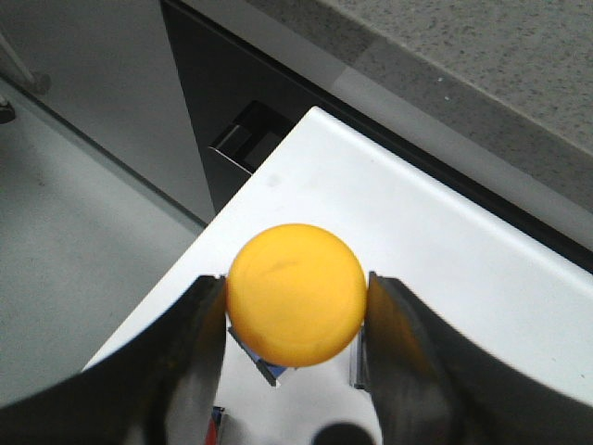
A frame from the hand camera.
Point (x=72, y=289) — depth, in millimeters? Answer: Roughly 1014mm.
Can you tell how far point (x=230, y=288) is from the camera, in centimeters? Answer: Roughly 12.1cm.
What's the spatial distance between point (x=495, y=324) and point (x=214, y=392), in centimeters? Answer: Roughly 24.2cm.
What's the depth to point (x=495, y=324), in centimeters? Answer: Roughly 29.6cm.
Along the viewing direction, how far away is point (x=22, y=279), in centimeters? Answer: Roughly 101.8cm.
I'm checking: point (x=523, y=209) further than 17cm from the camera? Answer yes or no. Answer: Yes.
